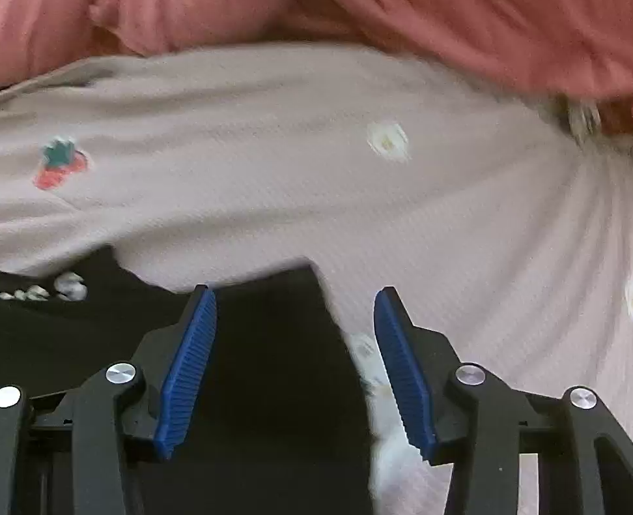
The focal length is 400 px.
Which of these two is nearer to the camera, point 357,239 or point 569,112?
point 357,239

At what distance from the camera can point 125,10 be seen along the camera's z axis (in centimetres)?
29.4

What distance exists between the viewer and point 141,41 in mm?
315

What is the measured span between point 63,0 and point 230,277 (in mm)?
339

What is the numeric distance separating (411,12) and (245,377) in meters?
0.352

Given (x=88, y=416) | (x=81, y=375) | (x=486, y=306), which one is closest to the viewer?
(x=88, y=416)

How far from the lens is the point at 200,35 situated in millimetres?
317

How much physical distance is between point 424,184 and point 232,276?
0.499 ft

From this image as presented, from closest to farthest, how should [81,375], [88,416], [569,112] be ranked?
[88,416] < [81,375] < [569,112]

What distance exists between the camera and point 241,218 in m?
0.252

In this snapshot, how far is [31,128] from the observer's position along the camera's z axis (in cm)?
30.8

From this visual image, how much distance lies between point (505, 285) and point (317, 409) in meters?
0.137

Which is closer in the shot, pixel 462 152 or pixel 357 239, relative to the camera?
pixel 357 239

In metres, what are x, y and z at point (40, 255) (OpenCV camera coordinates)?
(-0.188, 0.006, 0.227)

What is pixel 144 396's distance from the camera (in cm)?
7.5

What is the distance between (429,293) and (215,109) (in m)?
0.237

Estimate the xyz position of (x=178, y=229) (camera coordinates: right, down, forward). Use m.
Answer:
(-0.087, -0.017, 0.243)

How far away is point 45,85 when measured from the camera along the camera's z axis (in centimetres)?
32.0

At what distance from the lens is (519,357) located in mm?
201

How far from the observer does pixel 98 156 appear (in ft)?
0.955

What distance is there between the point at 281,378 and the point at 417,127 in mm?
234

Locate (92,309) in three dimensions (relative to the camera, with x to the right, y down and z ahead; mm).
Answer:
(-128, 34, 204)

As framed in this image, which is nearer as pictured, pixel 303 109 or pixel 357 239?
pixel 357 239
